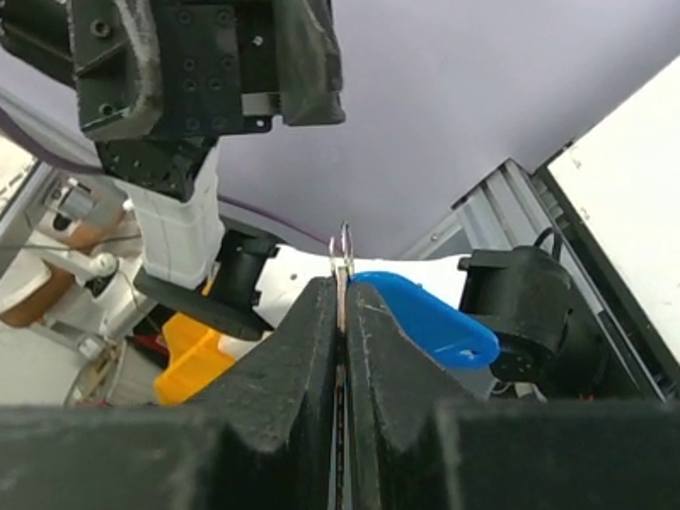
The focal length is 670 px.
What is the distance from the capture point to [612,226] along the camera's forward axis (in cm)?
62.5

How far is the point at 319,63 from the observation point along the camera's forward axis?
201mm

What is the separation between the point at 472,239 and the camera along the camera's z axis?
75.9 cm

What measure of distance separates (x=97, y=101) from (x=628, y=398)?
1.487ft

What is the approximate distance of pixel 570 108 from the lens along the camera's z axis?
29.23 inches

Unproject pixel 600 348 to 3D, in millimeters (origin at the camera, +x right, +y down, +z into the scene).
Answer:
(209, 75, 538)

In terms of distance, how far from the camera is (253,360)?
9.7cm

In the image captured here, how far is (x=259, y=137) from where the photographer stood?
72.0 cm

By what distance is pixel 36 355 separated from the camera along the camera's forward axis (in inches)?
108.48

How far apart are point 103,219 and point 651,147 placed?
71.9 centimetres

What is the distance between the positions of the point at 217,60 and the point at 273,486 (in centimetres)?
23.1

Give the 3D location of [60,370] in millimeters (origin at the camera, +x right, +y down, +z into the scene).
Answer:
(-1139, 470, 2784)

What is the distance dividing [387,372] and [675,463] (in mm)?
61

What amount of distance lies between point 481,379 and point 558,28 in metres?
0.366

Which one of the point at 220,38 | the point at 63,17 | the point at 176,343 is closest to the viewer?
the point at 220,38

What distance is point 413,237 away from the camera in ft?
2.754

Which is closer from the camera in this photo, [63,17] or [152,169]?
[63,17]

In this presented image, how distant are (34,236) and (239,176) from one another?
588 millimetres

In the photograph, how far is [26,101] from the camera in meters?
0.674

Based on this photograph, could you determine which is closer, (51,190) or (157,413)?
(157,413)

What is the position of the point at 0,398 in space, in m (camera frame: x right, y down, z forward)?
(-1.258, 0.529, 2.537)

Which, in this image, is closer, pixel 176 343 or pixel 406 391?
pixel 406 391

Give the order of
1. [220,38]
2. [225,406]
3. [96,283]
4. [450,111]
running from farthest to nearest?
[96,283], [450,111], [220,38], [225,406]
